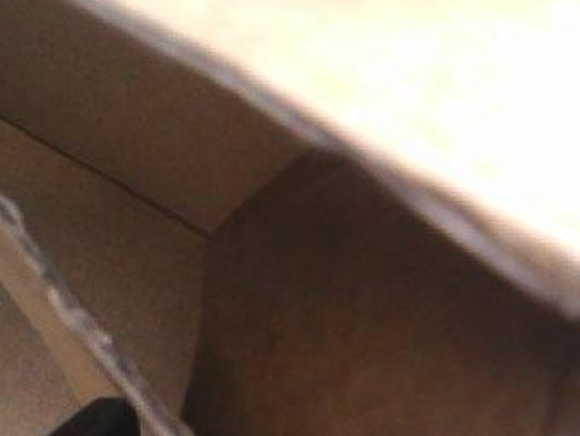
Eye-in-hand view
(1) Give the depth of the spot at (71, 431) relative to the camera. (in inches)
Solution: 4.2 in.
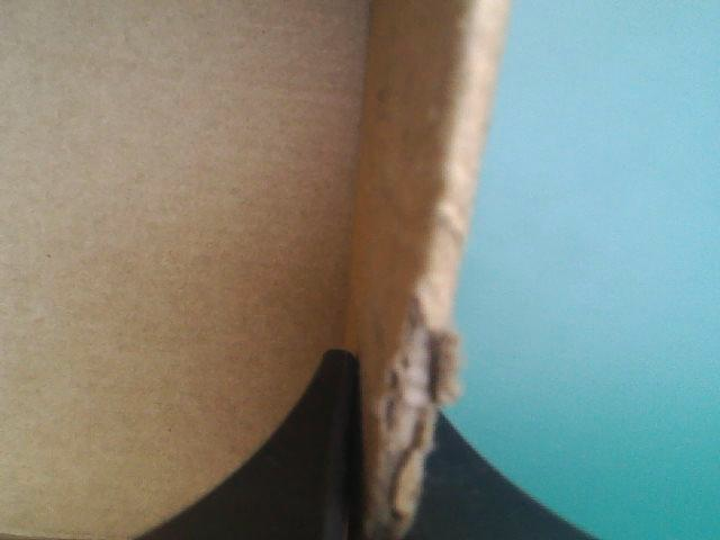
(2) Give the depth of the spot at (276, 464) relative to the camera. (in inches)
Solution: 3.0 in.
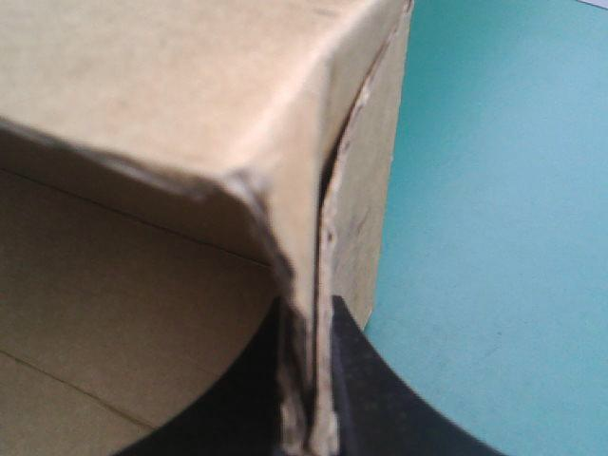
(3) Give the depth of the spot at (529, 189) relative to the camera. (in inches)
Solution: 12.2 in.
